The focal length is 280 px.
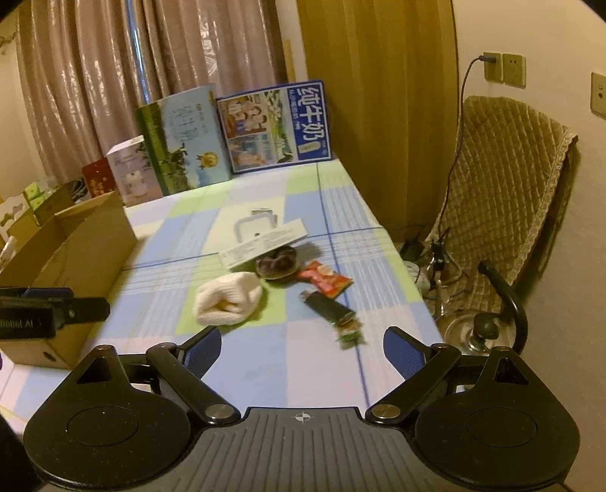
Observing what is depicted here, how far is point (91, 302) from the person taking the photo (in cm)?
16.8

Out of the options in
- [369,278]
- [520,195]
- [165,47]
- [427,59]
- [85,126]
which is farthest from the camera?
[85,126]

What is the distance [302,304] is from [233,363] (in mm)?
114

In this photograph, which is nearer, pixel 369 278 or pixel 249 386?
pixel 249 386

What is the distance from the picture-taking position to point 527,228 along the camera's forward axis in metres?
0.505

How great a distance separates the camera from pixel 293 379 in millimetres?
269

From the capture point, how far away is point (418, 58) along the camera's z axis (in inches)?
25.82

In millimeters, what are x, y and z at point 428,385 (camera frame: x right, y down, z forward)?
(34, 33, 66)

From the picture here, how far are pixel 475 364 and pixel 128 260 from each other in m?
0.595

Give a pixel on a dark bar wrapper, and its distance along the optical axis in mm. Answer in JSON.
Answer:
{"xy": [328, 309], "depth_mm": 318}

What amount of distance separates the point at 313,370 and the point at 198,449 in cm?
24.5

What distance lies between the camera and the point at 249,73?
1.329m

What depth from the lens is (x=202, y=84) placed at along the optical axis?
1.300 m

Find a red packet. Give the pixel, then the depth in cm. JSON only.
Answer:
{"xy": [326, 282], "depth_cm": 36.2}

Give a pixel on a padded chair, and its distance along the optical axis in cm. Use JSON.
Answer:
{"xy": [500, 204], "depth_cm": 59.9}

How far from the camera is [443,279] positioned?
0.742m

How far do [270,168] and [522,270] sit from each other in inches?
28.42

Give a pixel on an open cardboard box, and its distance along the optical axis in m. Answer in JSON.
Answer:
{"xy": [72, 242], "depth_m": 0.336}

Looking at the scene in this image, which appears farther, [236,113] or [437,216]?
[437,216]

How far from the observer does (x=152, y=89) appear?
1.224 metres

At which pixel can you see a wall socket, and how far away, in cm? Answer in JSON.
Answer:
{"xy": [508, 68], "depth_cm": 46.2}

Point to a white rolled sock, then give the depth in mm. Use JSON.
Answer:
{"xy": [227, 299], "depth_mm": 326}

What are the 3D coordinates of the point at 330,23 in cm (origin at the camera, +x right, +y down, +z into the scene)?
(8.1, -67.1, 58.4)
